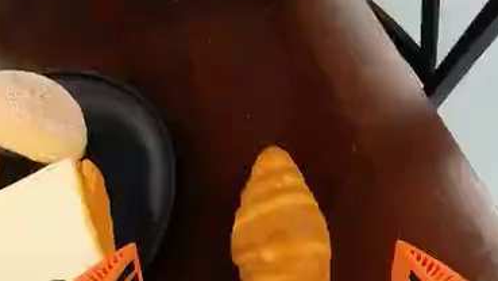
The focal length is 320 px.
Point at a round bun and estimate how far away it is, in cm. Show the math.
Pixel: (26, 114)
Opposite edges: (10, 152), (41, 74)
Size in the image = √((41 - 10)² + (152 - 74)²) = 84 px
Actual size ≈ 6.8 cm
Distance from the camera = focal length · actual size / size in the image = 320 · 6.8 / 84 = 25.9 cm
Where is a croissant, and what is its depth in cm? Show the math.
Pixel: (281, 246)
Opposite edges: (231, 249), (331, 249)
Size in the image = 331 - 231 = 100 px
Actual size ≈ 6.7 cm
Distance from the camera = focal length · actual size / size in the image = 320 · 6.7 / 100 = 21.4 cm
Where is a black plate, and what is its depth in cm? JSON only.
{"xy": [142, 153], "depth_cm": 28.1}
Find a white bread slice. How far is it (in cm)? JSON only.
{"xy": [18, 246], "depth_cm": 21.4}
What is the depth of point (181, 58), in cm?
32.9
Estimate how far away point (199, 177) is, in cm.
27.7
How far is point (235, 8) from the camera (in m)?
0.35
